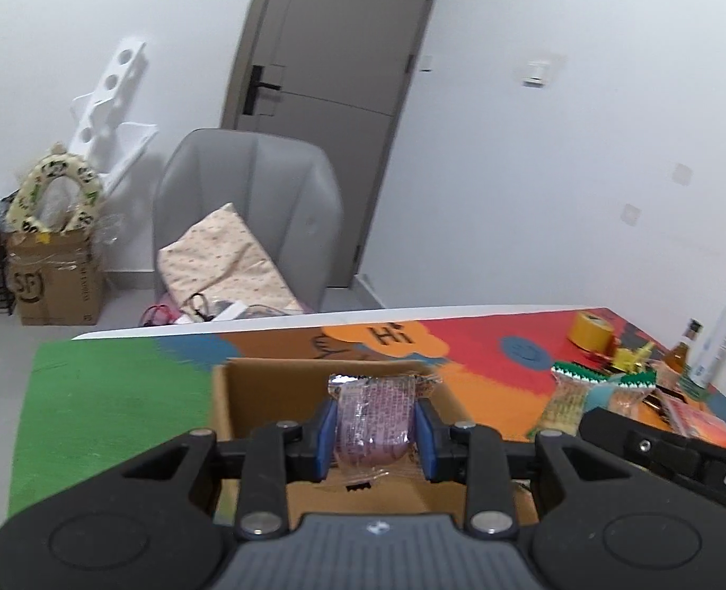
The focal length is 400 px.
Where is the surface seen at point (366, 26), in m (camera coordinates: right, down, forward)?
(0.008, -1.305, 1.595)

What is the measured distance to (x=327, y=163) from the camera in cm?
99.7

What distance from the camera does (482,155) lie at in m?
1.412

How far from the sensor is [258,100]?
158.4cm

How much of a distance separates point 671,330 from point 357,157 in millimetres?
1627

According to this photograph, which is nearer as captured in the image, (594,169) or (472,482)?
(472,482)

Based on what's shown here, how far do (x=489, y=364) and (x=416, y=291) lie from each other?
4.237 feet

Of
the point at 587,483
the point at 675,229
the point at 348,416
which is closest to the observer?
the point at 587,483

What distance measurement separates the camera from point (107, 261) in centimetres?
159.4

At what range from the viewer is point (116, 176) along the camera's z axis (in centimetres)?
128.0

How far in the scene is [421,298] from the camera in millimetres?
1757

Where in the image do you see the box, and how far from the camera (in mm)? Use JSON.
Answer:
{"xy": [274, 383], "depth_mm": 251}

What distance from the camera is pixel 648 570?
3.6 cm

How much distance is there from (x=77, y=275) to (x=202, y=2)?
4.063 feet

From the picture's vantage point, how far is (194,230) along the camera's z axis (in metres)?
0.856

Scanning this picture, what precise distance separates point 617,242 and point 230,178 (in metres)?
1.054

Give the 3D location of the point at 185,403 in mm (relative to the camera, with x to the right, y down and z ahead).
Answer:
(-160, 95, 319)

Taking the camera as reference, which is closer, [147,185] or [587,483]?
[587,483]
